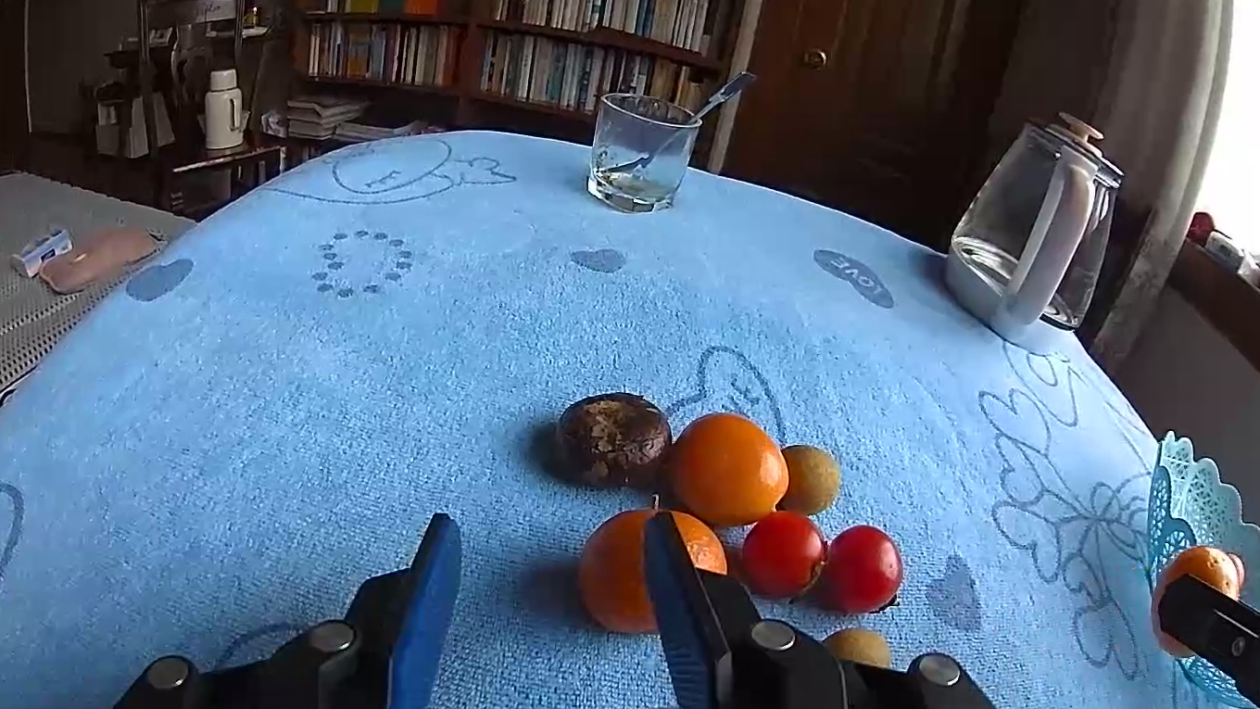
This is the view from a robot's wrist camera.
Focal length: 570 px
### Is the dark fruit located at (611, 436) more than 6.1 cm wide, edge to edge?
no

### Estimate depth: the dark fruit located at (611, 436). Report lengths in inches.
around 7.2 in

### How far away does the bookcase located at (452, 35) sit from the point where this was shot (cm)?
around 165.9 cm

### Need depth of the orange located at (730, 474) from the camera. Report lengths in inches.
around 6.8 in

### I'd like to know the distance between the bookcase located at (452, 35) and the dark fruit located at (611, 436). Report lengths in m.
around 1.929 m

